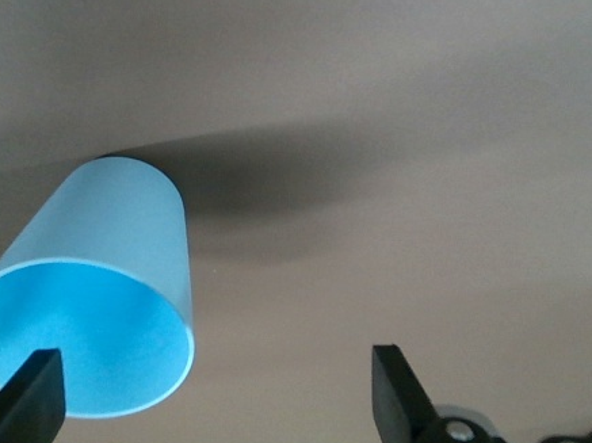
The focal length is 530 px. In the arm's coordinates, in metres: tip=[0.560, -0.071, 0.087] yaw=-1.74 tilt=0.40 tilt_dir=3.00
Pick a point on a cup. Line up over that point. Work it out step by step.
Cup: pixel (109, 243)
Going straight down, the gripper lands at: (226, 193)
Offset right in the picture ~ -0.037 m
Offset up in the picture ~ 0.025 m (as if seen from straight overhead; perspective puts the point's pixel below the landing spot)
Picture right, in the arm's axes = (cos(yaw), sin(yaw)) = (cos(-1.74), sin(-1.74)) = (-0.168, -0.986)
Picture up, in the arm's axes = (-sin(yaw), cos(yaw)) = (0.986, -0.168)
Move = offset right * picture right + offset up * picture up = -0.037 * (-0.168, -0.986) + 0.025 * (0.986, -0.168) = (0.031, 0.032) m
New position = tip + move = (0.560, -0.071) + (0.031, 0.032) = (0.591, -0.039) m
Length of the move = sqrt(0.031**2 + 0.032**2) = 0.045 m
Lined up already (within 0.02 m)? 0.045 >= 0.02, so no
